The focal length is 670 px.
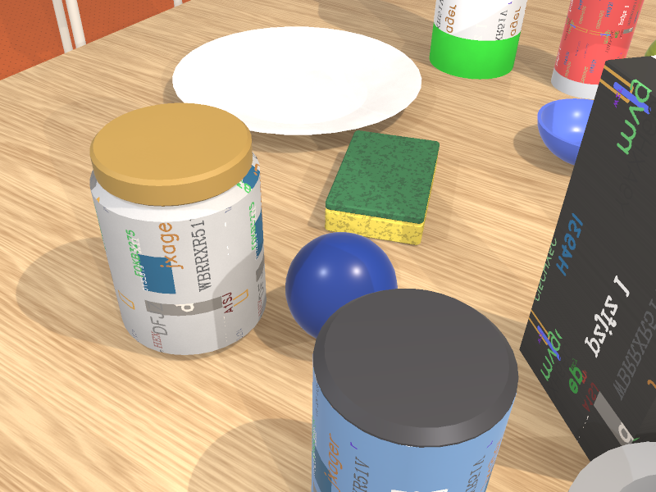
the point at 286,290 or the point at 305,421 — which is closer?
the point at 305,421

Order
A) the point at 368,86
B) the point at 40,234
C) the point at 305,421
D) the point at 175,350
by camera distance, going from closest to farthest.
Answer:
the point at 305,421
the point at 175,350
the point at 40,234
the point at 368,86

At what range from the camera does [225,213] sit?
1.065 ft

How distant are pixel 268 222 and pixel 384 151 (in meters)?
0.11

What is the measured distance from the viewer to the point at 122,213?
0.32 metres

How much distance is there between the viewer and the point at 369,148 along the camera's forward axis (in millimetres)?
513

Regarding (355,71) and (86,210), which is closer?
(86,210)

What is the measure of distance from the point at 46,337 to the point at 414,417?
25.7cm

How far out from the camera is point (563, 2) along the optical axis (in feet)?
2.80

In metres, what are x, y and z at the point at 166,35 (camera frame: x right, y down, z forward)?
(-0.179, -0.233, 0.740)

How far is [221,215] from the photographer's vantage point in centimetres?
32.4

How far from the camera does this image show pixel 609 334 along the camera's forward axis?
301mm

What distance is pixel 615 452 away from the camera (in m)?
0.28

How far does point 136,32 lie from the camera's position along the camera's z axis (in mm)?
745

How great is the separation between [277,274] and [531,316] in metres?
0.16

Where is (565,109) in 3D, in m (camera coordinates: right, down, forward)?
(0.204, -0.118, 0.575)

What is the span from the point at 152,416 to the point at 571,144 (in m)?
0.37
